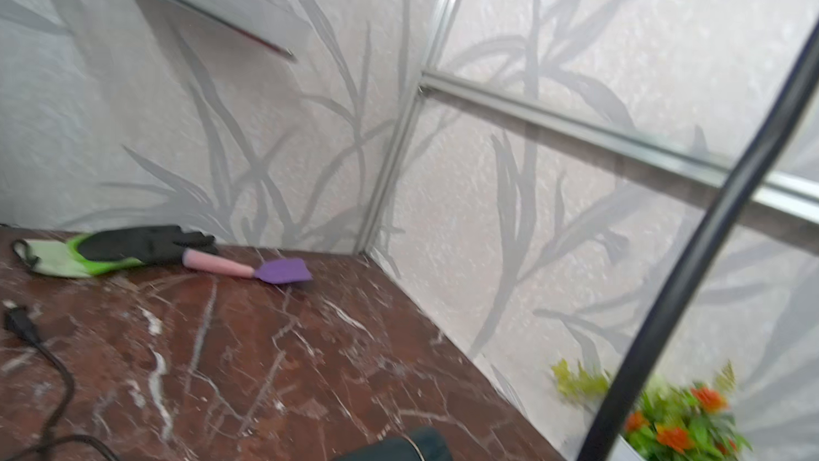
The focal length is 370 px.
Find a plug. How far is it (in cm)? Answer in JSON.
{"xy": [19, 323], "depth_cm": 36.5}
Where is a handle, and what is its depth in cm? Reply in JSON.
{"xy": [202, 261], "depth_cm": 56.7}
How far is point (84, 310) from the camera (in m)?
0.43
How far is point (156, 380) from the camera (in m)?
0.39
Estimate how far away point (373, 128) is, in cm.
82.0
